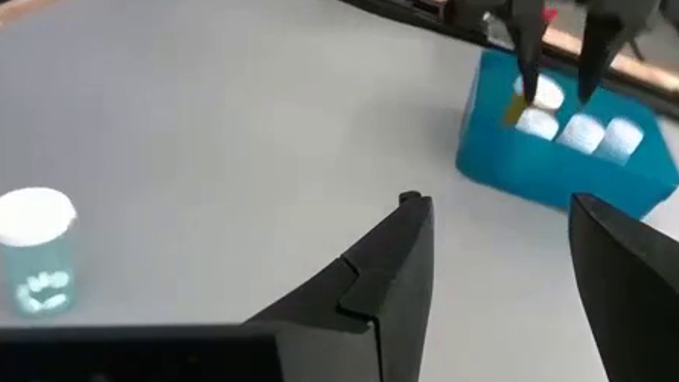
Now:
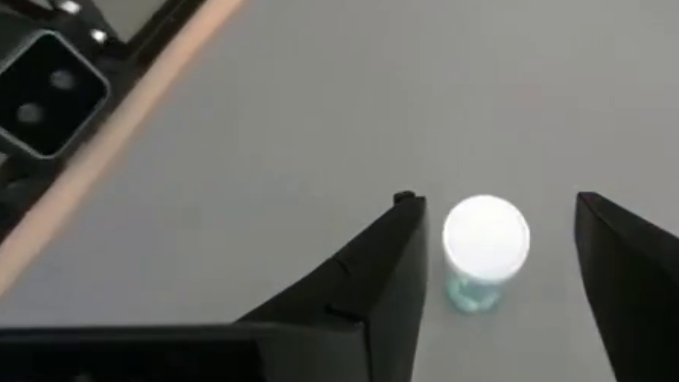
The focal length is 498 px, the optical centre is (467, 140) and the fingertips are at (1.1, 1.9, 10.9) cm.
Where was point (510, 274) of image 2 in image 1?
[54, 239]
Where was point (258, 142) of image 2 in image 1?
out of view
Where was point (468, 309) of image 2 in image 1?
[32, 311]
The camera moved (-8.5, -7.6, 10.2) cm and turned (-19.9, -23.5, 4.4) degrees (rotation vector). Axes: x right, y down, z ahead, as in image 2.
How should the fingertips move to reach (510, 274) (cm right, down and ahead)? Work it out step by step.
In image 1: (54, 239)
Lens distortion: small
With the camera's turn undone = (54, 239) rotated by (19.9, 23.5, -4.4) degrees = (327, 78)
Shift in y = 78 − 274 = -196 px
Pixels from centre = 78 − 140 = -62 px
Depth = (focal length × move down − pixels from centre × move ahead) ÷ shift = (498 × (-7.6) − (-62) × 10.2) ÷ (-196) = (-3784.8 − (-632.4)) ÷ (-196) = -3152.4 ÷ (-196) = 16.1 cm
Right of the camera = (x − centre x) × depth ÷ focal length = (510 − 467) × 16.1 ÷ 498 = 1.4 cm
Down from the camera = (y − centre y) × depth ÷ focal length = (274 − 140) × 16.1 ÷ 498 = 4.3 cm
From the fingertips = (right, down, depth) − fingertips = (1.4, 4.3, 16.1) − (1.1, 1.9, 10.9) = (0.3, 2.4, 5.2) cm
Would closing now pinch that exact spot? no
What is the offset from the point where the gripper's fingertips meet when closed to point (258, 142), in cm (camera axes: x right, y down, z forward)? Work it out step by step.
In image 1: out of view, so can't triangulate
Estimated depth ≈ 24.6 cm
Right of the camera = (x − centre x) × depth ÷ focal length = (258 − 467) × 24.6 ÷ 498 = -10.3 cm
Down from the camera = (y − centre y) × depth ÷ focal length = (142 − 140) × 24.6 ÷ 498 = 0.1 cm
From the fingertips = (right, down, depth) − fingertips = (-10.3, 0.1, 24.6) − (1.1, 1.9, 10.9) = (-11.4, -1.8, 13.7) cm
Would closing now pinch that exact spot? no
